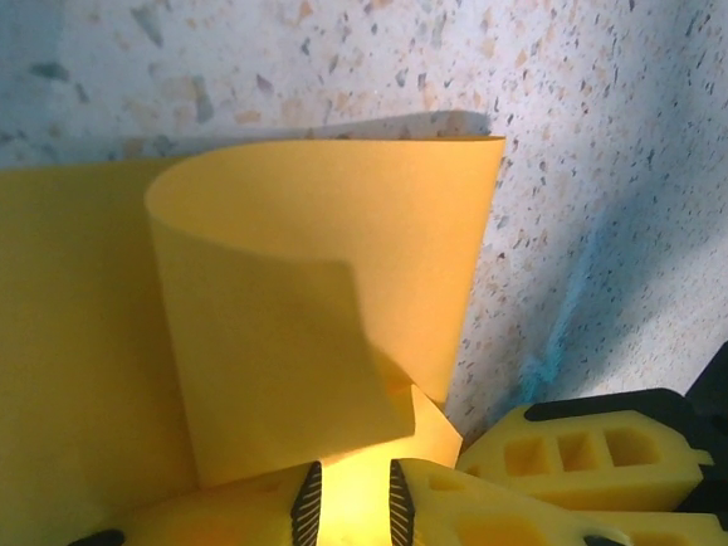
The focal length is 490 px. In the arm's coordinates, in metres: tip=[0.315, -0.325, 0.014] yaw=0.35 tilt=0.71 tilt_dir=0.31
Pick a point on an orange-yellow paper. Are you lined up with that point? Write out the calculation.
Orange-yellow paper: pixel (317, 258)
Spot straight below the gripper: (346, 477)
Error right in the picture ≈ -0.004 m
Error up in the picture ≈ 0.047 m
Picture right, in the arm's axes = (cos(yaw), sin(yaw)) = (cos(0.35), sin(0.35)) = (0.939, 0.343)
Picture up, in the arm's axes = (-sin(yaw), cos(yaw)) = (-0.343, 0.939)
Move = error right × picture right + error up × picture up = -0.004 × (0.939, 0.343) + 0.047 × (-0.343, 0.939) = (-0.020, 0.043) m
Goal = tip + move = (0.315, -0.325) + (-0.020, 0.043) = (0.295, -0.282) m
Distance to move = √((-0.020)² + 0.043²) = 0.047 m
Lined up (within 0.02 m)? 0.047 ≥ 0.02, so no
